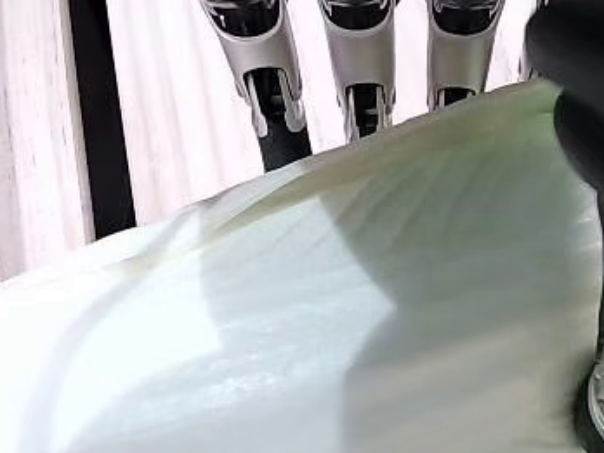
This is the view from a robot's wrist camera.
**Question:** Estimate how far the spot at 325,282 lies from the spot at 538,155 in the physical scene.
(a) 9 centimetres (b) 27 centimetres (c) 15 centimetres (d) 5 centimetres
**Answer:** d

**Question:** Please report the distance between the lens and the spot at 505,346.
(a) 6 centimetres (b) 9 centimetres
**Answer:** b

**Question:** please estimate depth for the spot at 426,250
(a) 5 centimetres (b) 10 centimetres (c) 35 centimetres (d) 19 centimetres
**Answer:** b

